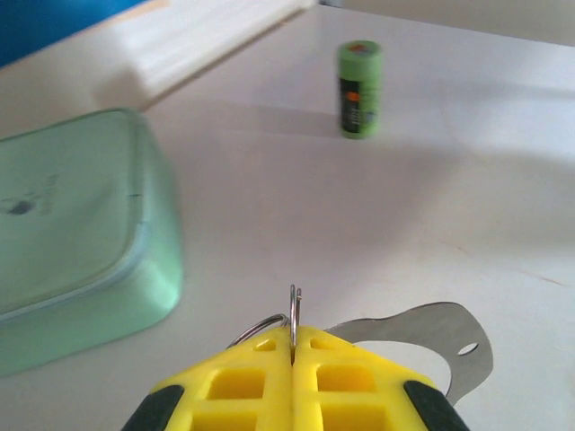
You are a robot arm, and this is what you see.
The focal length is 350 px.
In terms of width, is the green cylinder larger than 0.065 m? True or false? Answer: false
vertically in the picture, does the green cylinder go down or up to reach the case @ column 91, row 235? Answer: down
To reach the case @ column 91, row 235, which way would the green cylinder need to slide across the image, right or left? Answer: left
